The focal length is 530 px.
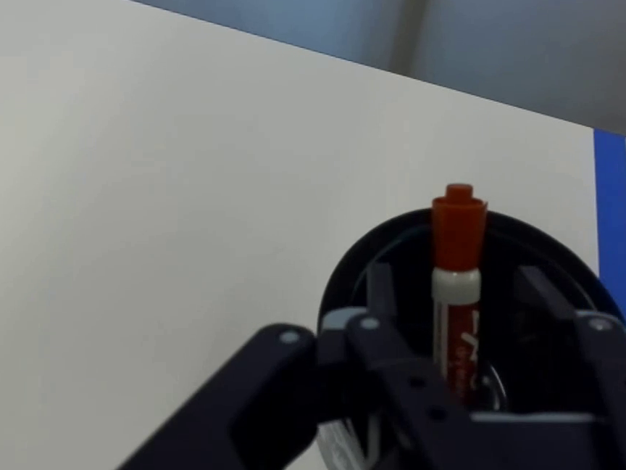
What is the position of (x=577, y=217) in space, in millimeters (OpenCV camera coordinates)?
(162, -10, 314)

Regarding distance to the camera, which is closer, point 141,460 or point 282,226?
point 141,460

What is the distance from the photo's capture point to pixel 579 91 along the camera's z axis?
3.525 ft

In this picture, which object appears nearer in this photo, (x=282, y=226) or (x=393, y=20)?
(x=282, y=226)

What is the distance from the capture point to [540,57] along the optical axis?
1.044m

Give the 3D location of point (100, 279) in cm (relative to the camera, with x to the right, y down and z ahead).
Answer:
(-10.3, 2.2, 26.8)

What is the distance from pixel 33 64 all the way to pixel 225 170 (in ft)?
0.466

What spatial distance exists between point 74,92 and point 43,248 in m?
0.109

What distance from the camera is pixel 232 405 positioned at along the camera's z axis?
0.098 m

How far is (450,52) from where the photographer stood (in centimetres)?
109.7

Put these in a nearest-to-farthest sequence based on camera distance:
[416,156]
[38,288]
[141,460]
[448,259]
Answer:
1. [141,460]
2. [448,259]
3. [38,288]
4. [416,156]

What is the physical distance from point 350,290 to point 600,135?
0.904 feet

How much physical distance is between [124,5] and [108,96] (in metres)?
0.089

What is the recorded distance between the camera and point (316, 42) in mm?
1164

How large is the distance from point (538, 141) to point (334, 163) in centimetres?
14.2

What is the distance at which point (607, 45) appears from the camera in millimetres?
980

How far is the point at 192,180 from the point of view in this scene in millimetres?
305

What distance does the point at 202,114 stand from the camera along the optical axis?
1.090ft

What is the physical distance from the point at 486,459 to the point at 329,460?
0.152m

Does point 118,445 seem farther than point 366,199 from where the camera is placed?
No

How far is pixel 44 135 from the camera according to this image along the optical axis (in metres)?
0.313

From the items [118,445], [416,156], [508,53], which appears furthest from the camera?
[508,53]

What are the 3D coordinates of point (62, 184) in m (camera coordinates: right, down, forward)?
(-0.133, -0.027, 0.296)
